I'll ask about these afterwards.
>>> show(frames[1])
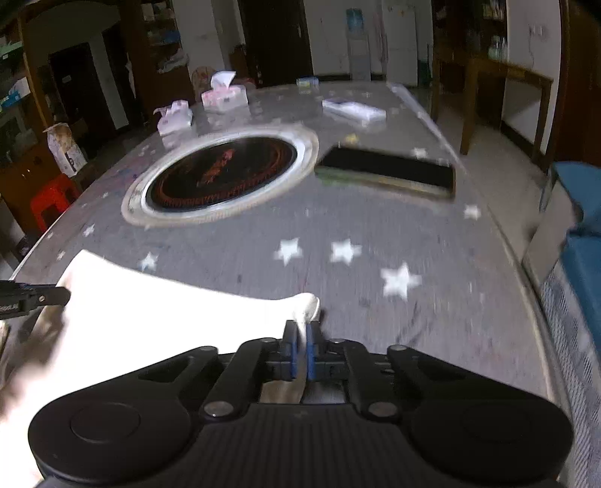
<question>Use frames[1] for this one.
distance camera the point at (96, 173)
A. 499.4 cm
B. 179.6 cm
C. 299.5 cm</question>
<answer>B</answer>
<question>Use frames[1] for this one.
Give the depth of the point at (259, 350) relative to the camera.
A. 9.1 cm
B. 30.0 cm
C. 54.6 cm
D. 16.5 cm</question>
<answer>A</answer>
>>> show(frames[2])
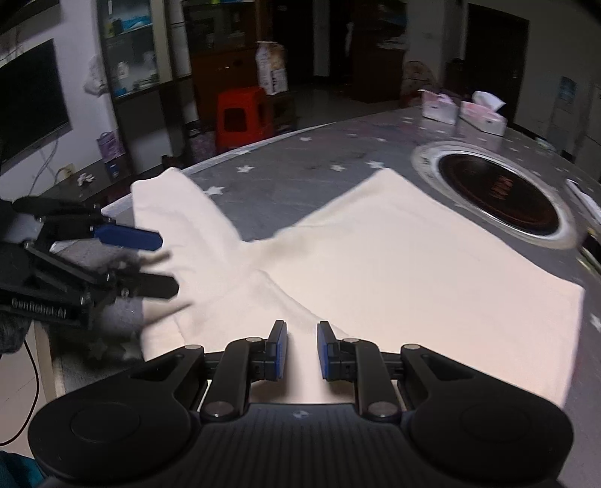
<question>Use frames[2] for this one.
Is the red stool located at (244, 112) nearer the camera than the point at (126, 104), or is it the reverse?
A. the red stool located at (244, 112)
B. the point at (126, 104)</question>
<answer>B</answer>
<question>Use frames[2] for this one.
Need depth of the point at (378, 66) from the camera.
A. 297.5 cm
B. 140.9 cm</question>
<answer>A</answer>
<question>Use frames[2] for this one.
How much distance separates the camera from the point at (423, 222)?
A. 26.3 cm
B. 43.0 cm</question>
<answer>A</answer>
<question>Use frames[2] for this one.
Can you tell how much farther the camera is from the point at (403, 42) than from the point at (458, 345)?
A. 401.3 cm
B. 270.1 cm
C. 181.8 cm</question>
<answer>B</answer>
